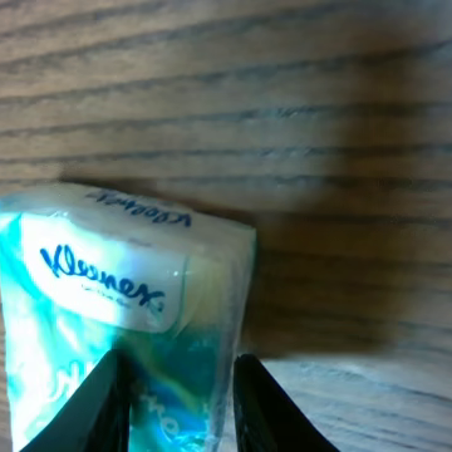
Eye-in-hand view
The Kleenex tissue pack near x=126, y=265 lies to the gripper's left.
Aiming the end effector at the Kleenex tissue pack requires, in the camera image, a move up.
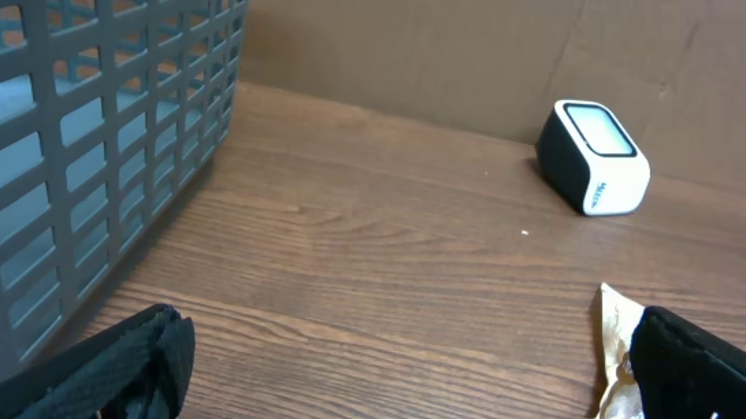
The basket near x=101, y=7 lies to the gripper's left.
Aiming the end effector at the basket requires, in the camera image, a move up.
